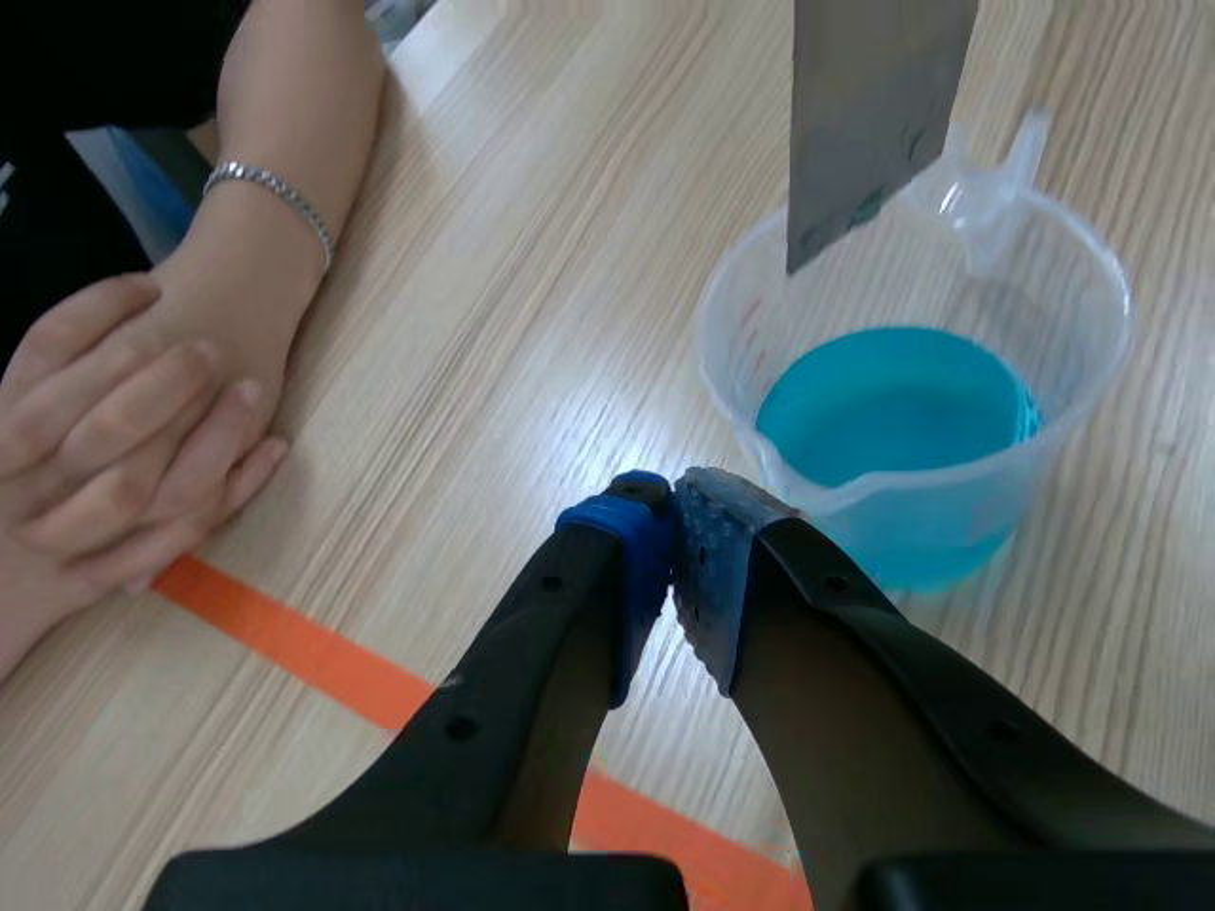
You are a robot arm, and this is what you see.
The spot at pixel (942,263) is 6 cm above the table.
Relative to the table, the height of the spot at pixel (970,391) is 3 cm.
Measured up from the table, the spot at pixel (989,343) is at 3 cm.
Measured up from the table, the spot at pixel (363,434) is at 0 cm.
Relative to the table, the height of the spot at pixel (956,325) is 3 cm.
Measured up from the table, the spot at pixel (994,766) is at 16 cm.
